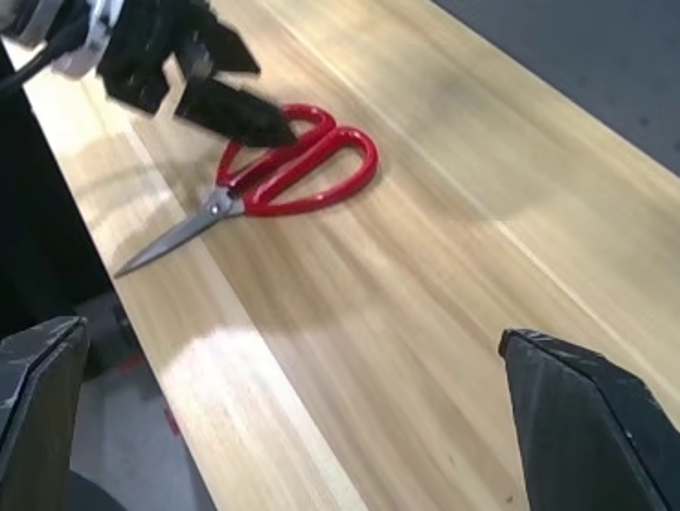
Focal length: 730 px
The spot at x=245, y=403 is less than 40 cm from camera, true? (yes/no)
Yes.
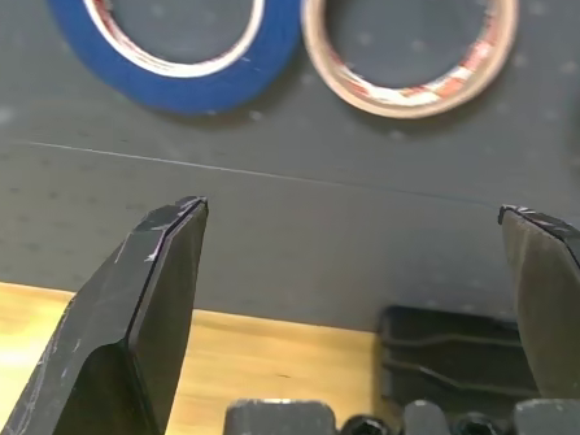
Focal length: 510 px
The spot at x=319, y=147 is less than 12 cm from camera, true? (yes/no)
No.
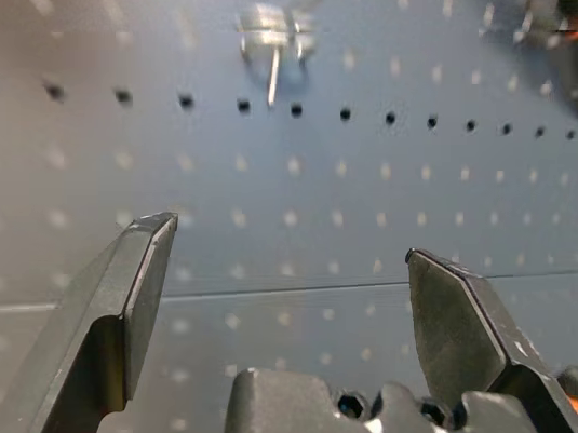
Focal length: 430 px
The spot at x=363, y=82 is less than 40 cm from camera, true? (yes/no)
Yes.
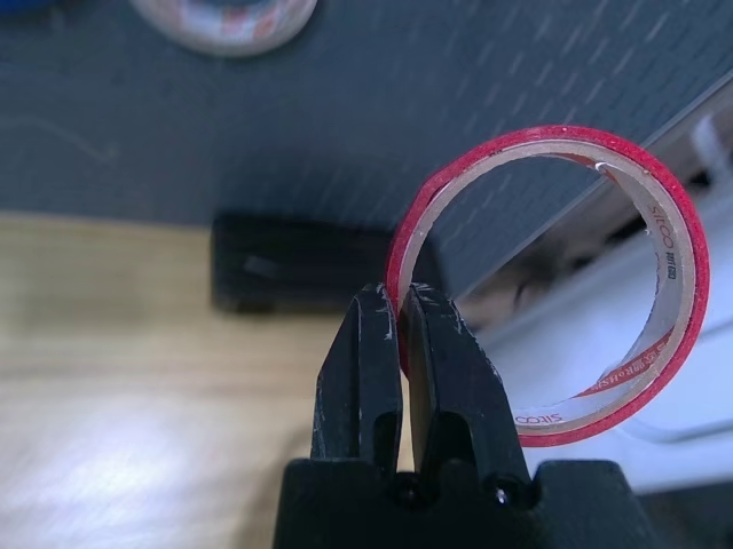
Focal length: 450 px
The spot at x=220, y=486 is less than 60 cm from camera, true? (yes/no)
Yes.
